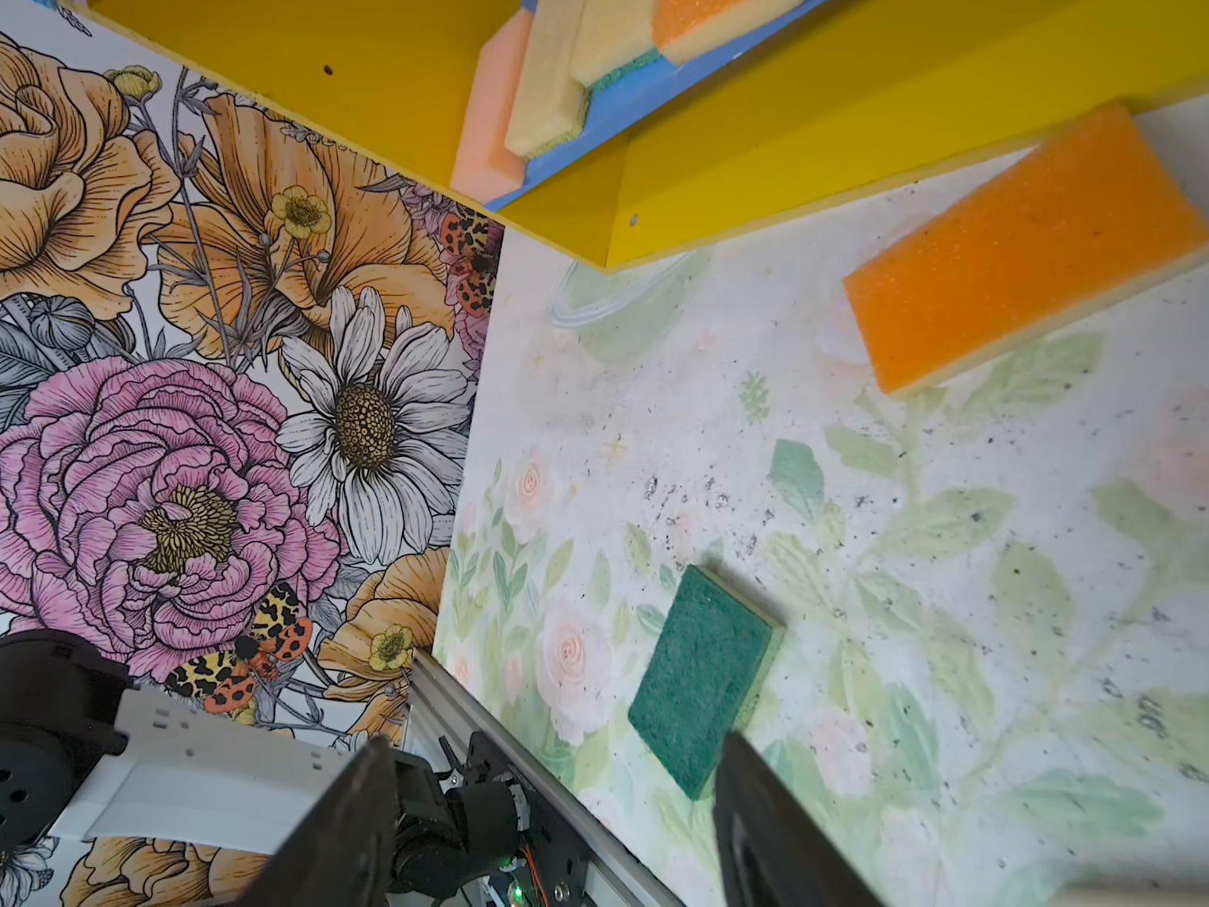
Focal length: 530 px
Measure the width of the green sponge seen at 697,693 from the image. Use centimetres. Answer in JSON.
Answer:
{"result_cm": 7.2}
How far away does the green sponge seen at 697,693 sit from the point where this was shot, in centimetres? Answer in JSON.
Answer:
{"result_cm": 33.3}
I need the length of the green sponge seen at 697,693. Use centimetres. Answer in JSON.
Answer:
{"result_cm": 11.6}
